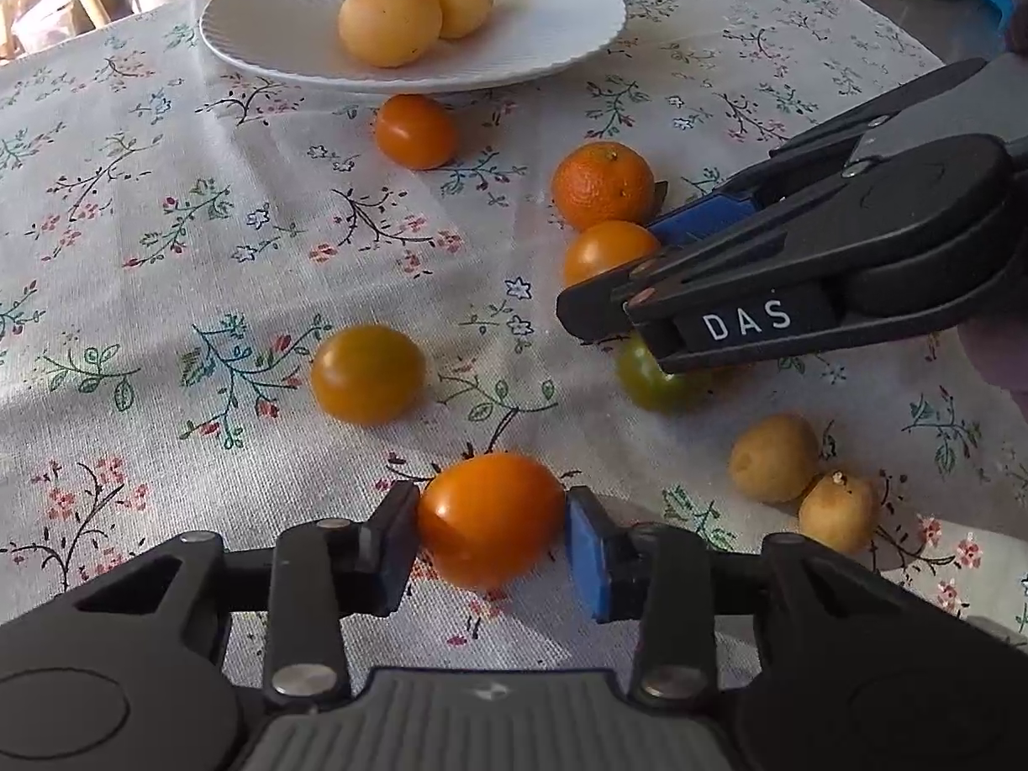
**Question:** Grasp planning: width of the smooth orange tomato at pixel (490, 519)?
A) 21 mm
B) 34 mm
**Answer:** B) 34 mm

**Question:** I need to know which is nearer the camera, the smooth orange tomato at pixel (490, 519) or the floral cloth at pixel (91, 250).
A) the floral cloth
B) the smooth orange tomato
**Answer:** B) the smooth orange tomato

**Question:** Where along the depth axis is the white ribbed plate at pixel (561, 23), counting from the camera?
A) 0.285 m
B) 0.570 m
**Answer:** A) 0.285 m

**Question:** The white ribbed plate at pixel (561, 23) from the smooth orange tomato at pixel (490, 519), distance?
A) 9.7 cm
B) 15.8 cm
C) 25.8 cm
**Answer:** C) 25.8 cm

